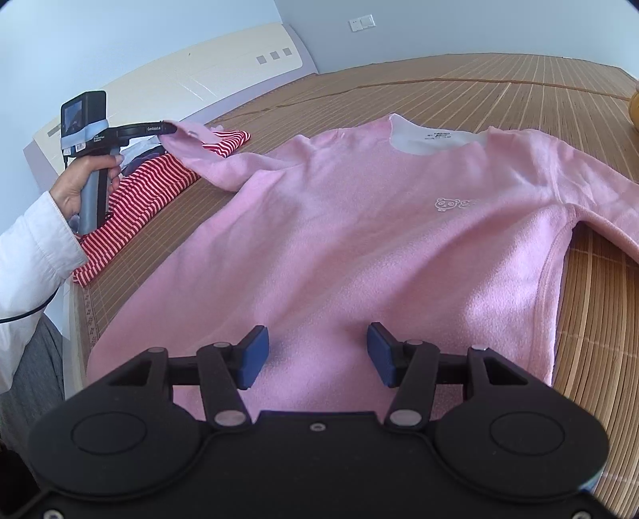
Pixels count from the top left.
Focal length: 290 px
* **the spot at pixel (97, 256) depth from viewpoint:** 43.1 centimetres
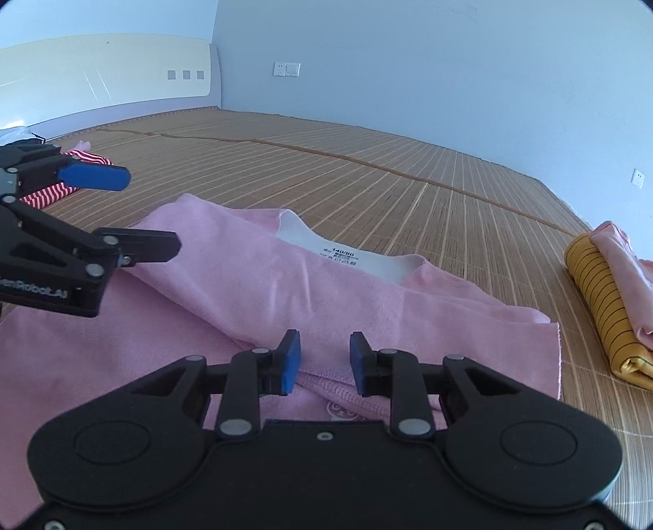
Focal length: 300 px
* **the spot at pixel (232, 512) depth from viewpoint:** 3.5 centimetres
